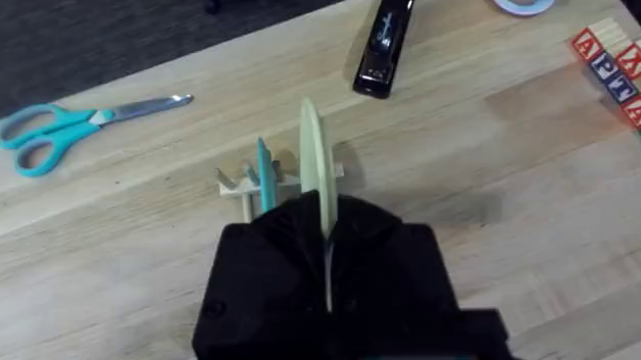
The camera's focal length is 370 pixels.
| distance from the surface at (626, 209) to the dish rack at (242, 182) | 388 mm |
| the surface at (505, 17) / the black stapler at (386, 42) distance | 181 mm |
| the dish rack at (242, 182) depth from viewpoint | 381 mm |
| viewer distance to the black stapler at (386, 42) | 365 mm |
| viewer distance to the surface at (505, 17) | 438 mm |
